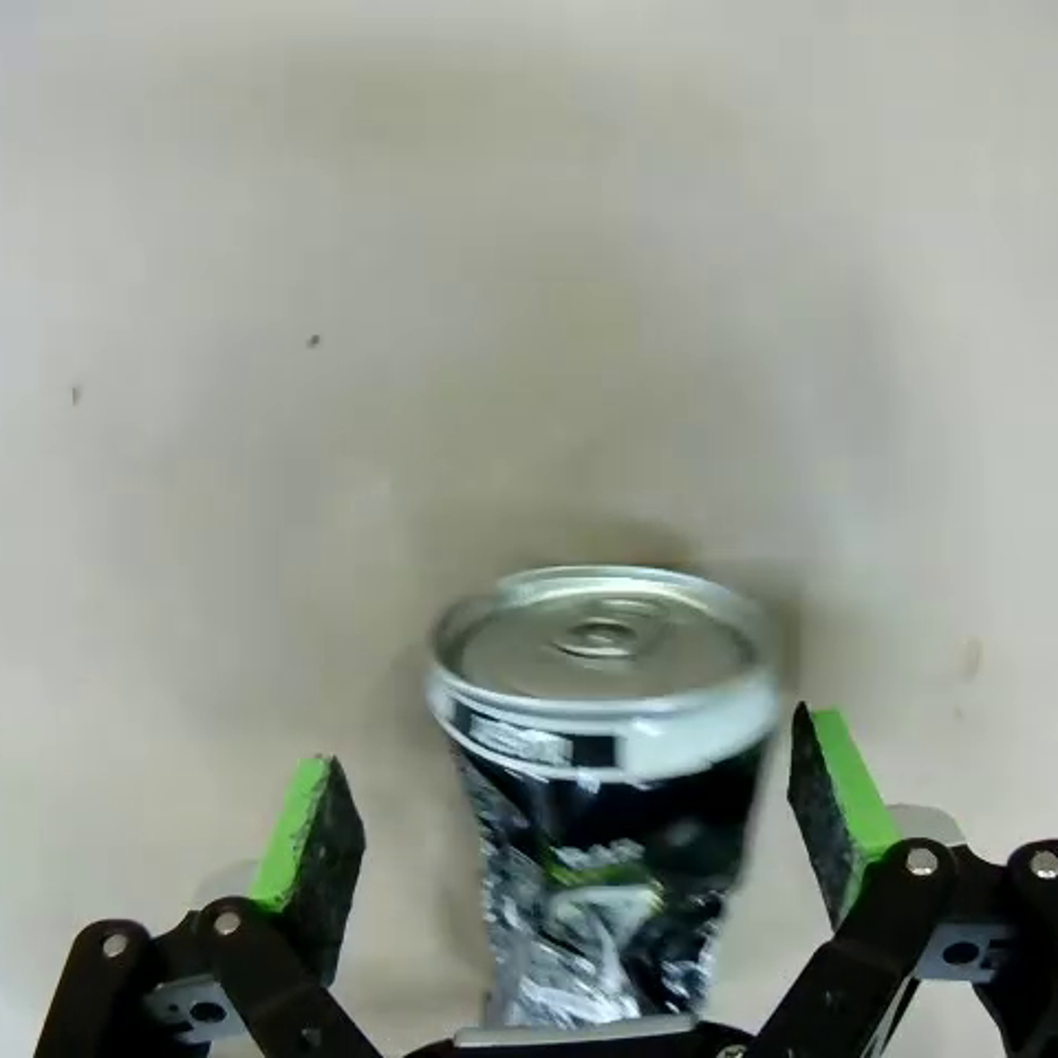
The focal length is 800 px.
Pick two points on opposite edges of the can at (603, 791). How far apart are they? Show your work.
True size: about 4.7 cm
Opposite edges: (473, 806), (760, 775)
Size in pixels = sqrt((760 - 473)^2 + (806 - 775)^2) = 289 px
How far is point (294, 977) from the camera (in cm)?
8.2
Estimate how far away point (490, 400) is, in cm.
13.7
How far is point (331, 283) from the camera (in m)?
0.130
